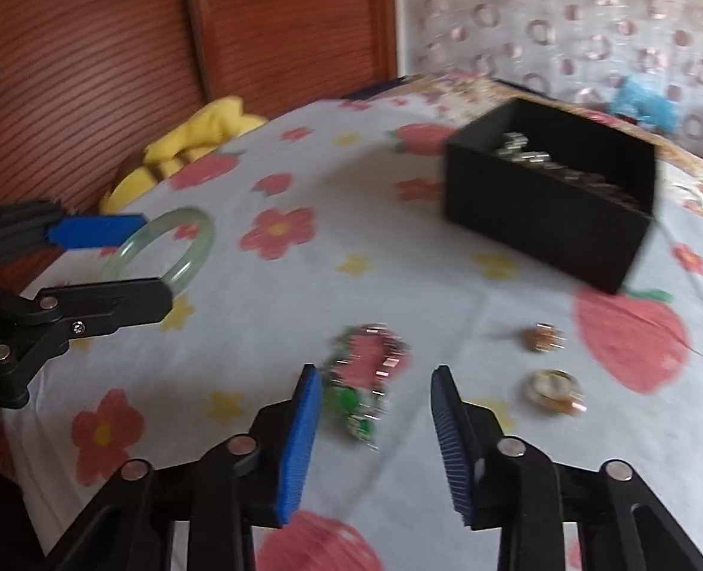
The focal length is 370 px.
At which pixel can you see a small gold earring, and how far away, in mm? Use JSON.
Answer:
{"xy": [542, 339], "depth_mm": 157}

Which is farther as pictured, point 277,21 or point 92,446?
point 277,21

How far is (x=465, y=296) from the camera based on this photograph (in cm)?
18.6

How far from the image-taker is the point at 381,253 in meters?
0.216

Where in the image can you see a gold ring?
(553, 390)

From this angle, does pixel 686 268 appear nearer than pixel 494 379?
No

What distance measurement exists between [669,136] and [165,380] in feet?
6.922

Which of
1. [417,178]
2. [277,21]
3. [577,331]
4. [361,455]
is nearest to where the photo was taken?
[361,455]

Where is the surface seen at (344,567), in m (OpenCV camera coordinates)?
(-0.005, 0.102, 0.104)

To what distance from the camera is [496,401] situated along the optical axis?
0.144 meters

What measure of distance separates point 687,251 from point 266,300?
0.298 metres

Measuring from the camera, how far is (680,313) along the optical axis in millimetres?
153

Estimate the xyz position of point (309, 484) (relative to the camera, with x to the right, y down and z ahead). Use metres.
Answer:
(-0.017, 0.078, 0.129)

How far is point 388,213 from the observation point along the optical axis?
0.244 meters

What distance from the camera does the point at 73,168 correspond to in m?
0.606

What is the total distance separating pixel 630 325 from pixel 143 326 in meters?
0.281

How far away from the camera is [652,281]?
0.569ft

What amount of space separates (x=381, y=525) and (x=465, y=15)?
2291 mm

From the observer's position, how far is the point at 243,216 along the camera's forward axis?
264 mm
